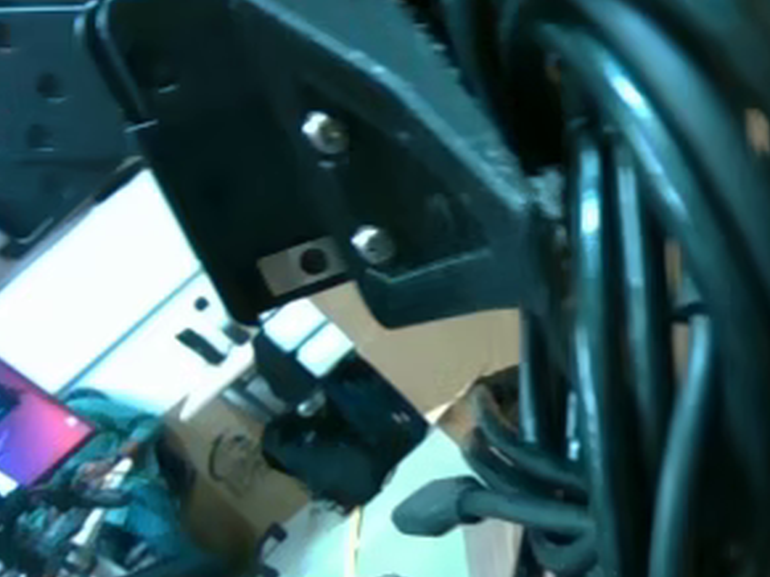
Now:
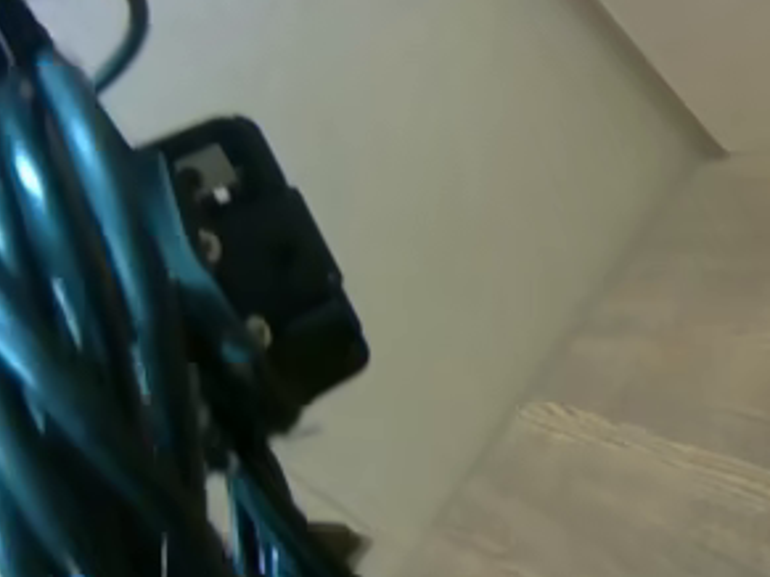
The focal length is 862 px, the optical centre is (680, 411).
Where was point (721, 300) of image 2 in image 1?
out of view
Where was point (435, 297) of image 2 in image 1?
hidden
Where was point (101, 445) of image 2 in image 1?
moved
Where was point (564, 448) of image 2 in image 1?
hidden
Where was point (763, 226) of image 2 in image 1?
out of view
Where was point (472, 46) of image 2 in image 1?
out of view
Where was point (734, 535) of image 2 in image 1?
out of view
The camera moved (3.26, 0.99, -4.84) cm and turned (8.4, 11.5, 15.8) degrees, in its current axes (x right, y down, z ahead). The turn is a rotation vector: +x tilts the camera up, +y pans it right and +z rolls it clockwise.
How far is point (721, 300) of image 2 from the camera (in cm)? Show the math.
Match in image 1: out of view, so can't triangulate
Estimated depth ~ 84.7 cm
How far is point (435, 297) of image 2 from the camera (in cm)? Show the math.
Match in image 1: hidden, so can't triangulate
Estimated depth ~ 97.4 cm
